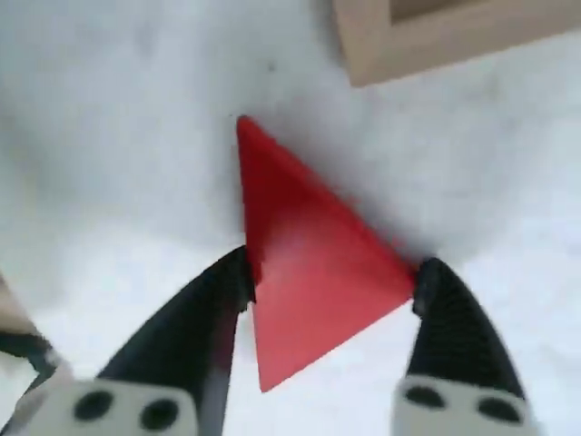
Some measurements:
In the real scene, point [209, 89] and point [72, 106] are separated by 1.4 inches, point to point.
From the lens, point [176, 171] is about 4.6 inches away.
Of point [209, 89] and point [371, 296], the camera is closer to point [209, 89].
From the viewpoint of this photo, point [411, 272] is 5.2 inches away.
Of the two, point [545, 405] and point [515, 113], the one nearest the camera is point [515, 113].
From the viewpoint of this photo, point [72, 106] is 4.3 inches away.
